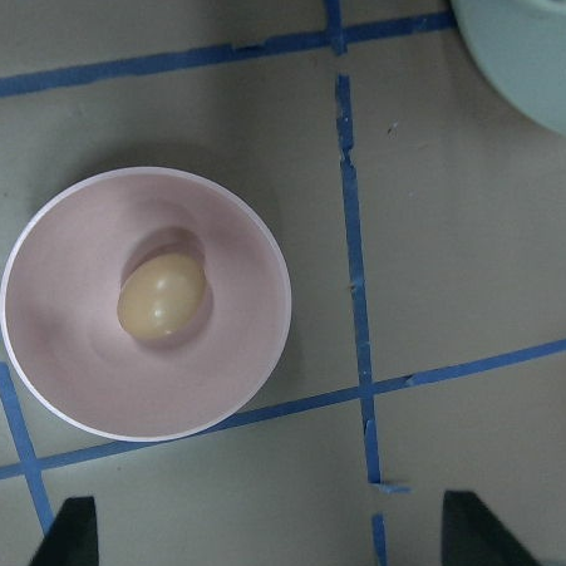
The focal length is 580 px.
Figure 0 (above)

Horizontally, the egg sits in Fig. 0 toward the left.
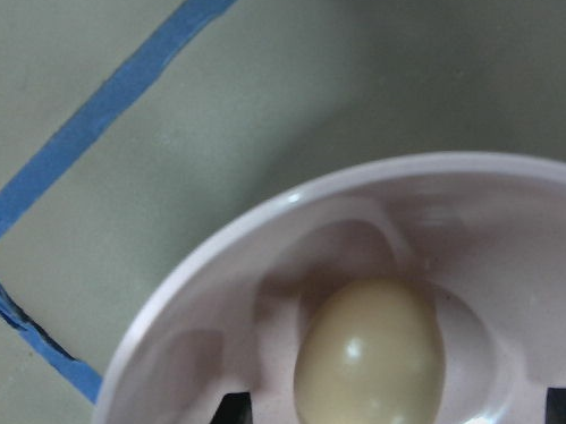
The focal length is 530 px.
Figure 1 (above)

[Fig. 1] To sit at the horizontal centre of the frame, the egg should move left.
